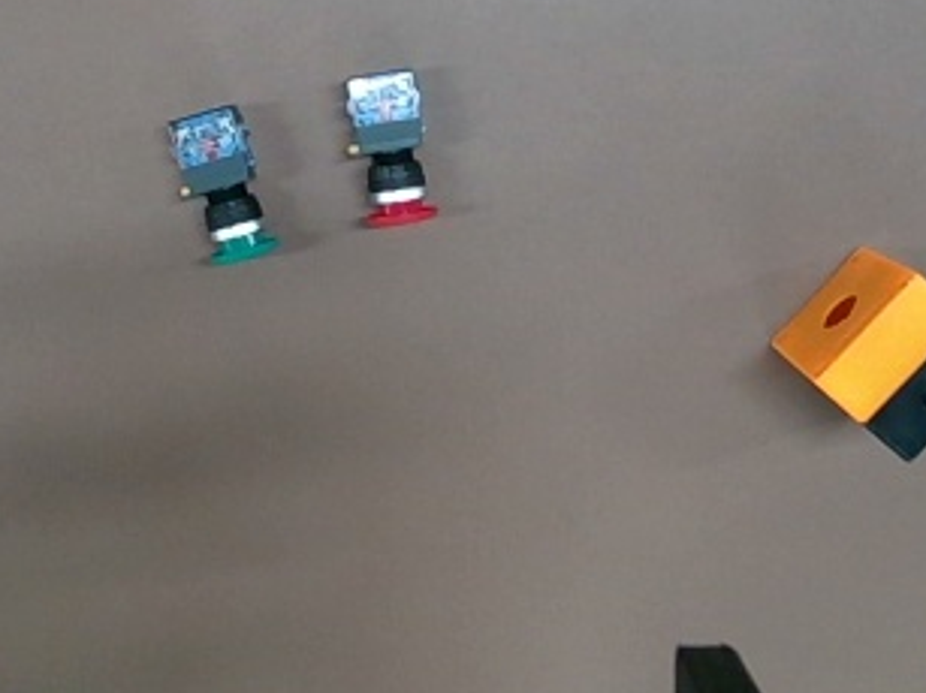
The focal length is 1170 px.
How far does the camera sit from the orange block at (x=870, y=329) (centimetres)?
55.6 centimetres
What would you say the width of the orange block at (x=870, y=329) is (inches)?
2.7 inches
